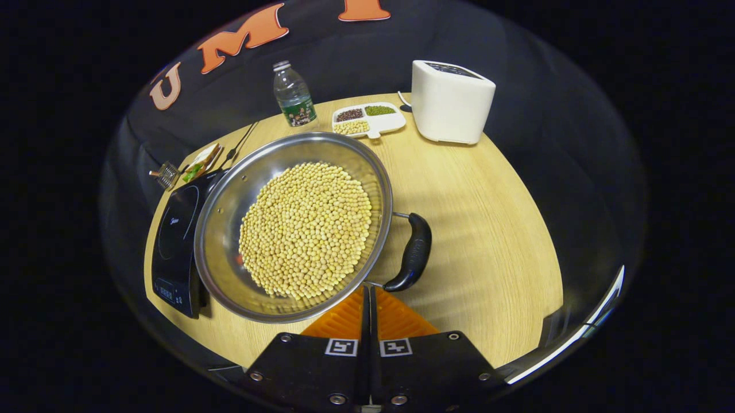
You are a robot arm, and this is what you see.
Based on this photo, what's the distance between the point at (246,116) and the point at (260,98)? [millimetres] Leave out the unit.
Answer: 104
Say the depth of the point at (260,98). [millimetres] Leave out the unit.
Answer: 444
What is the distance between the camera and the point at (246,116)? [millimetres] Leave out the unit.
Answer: 495
